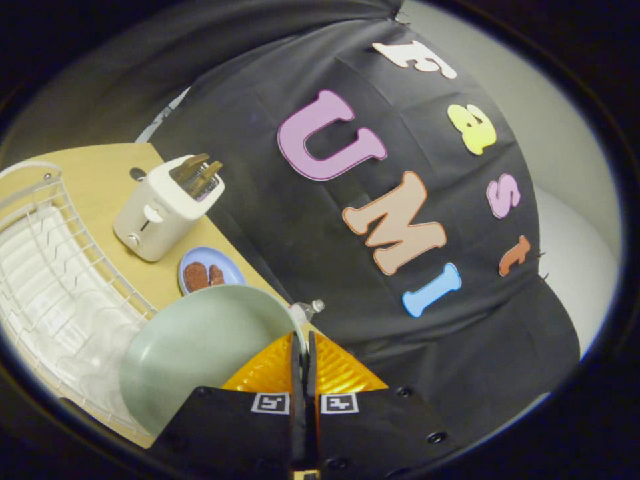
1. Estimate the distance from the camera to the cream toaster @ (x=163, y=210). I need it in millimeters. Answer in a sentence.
The cream toaster @ (x=163, y=210) lies at roughly 268 millimetres from the camera.
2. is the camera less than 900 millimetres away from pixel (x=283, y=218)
Yes.
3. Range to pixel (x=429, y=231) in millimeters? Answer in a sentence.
From the look of it, pixel (x=429, y=231) is 717 millimetres from the camera.
